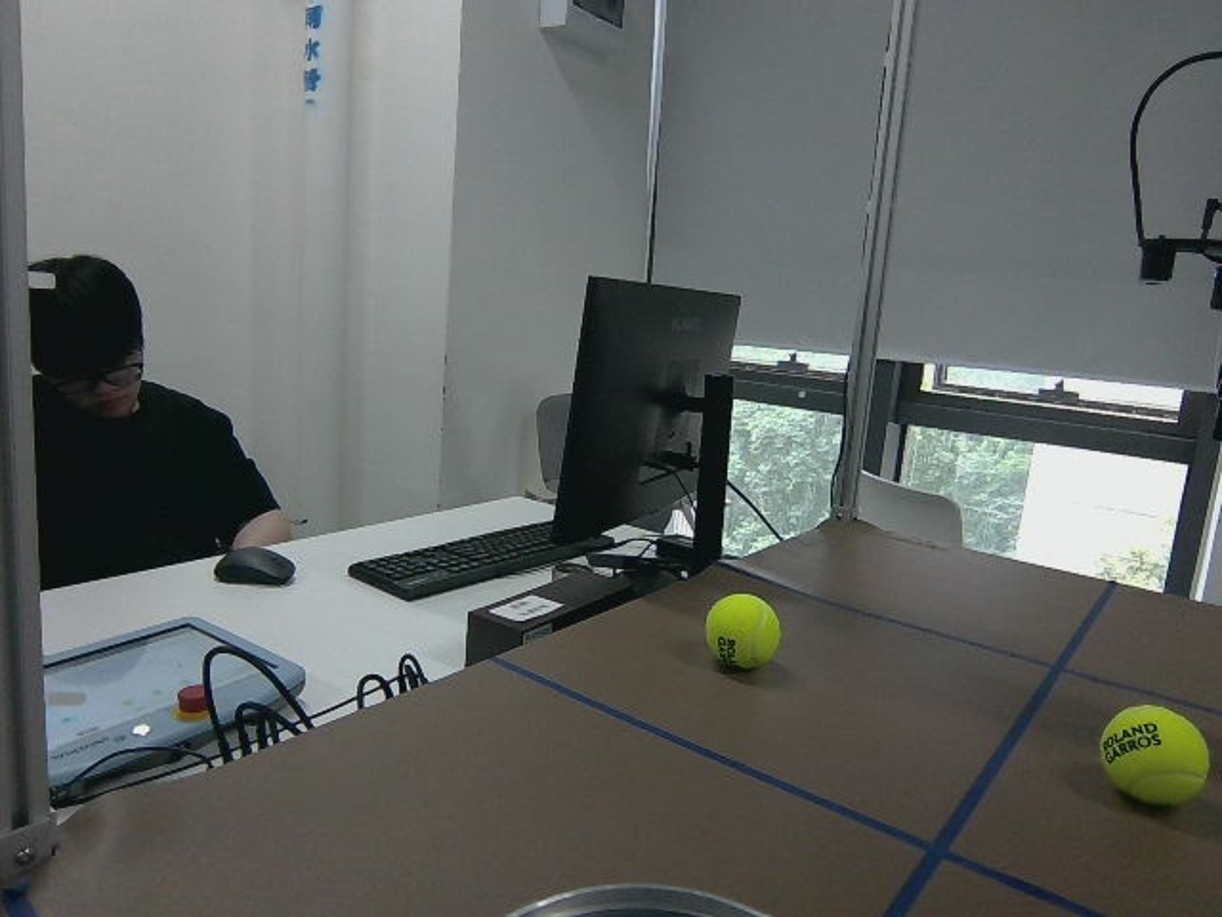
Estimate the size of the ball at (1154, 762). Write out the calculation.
True size ~ 6.7 cm
Edges: (1154, 705), (1154, 803)
Size in pixels = 803 - 705 = 98 px
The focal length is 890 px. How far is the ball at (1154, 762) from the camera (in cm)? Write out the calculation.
Depth = focal length * true size / size in pixels = 890 * 6.7 / 98 = 60.8 cm
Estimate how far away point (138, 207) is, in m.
2.25
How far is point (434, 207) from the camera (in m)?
2.31
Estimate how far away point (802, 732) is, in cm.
70.6
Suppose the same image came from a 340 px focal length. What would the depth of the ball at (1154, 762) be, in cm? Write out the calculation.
Depth = focal length * true size / size in pixels = 340 * 6.7 / 98 = 23.2 cm
